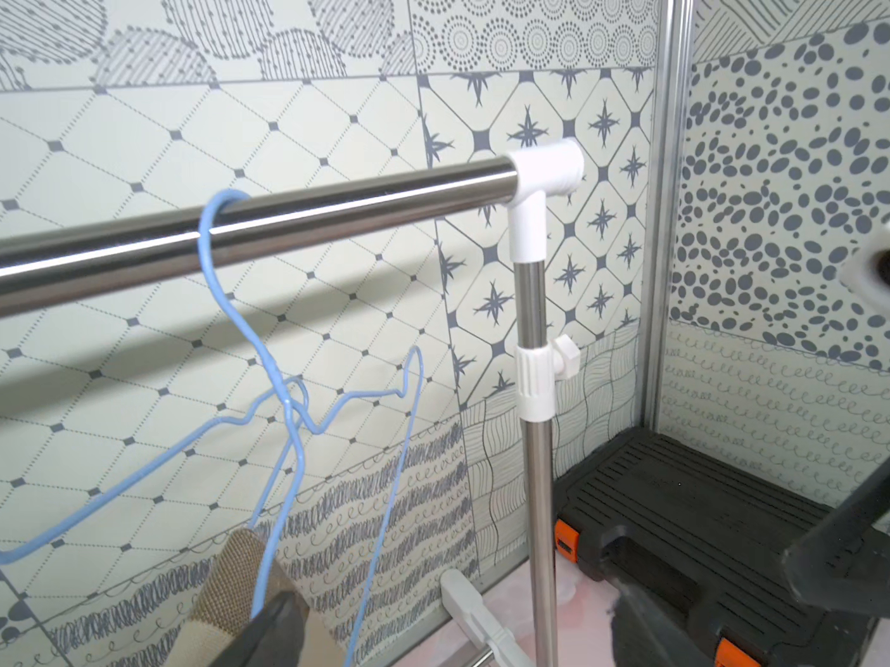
How do I get my jaws over to the rail at (121, 258)? Need all three directions.
A) right by 11.4 cm / up by 5.5 cm / forward by 8.3 cm B) left by 11.4 cm / up by 5.5 cm / forward by 8.3 cm C) left by 11.4 cm / down by 5.5 cm / forward by 8.3 cm D) right by 11.4 cm / down by 5.5 cm / forward by 8.3 cm
B) left by 11.4 cm / up by 5.5 cm / forward by 8.3 cm

